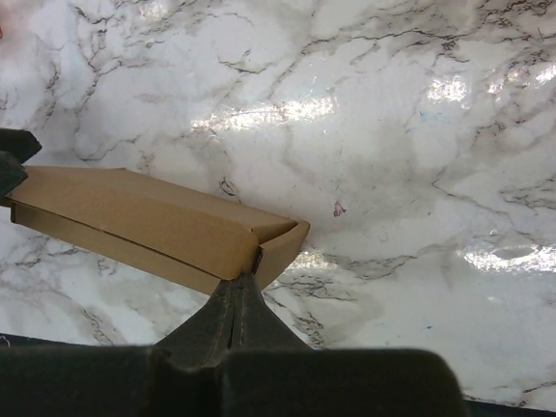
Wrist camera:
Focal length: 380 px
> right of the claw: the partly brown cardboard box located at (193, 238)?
No.
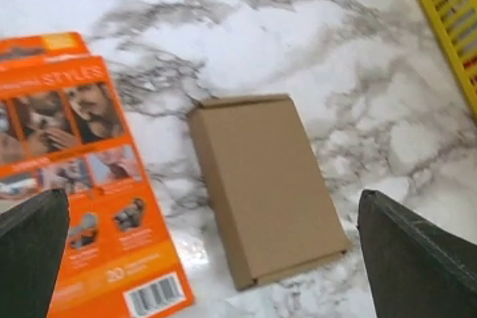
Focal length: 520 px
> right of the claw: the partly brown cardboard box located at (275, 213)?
Yes.
